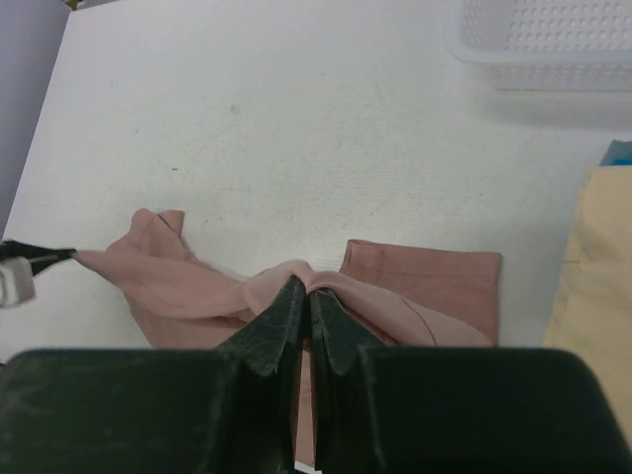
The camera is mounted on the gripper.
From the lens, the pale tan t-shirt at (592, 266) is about 29 cm away.
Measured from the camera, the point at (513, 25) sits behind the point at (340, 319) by 33 cm.
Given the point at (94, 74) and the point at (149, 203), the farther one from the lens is the point at (94, 74).
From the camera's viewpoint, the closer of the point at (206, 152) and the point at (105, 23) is the point at (206, 152).
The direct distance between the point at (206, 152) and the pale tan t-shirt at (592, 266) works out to 49 cm.
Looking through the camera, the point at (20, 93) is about 79 cm away.
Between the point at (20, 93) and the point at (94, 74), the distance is 19 cm.
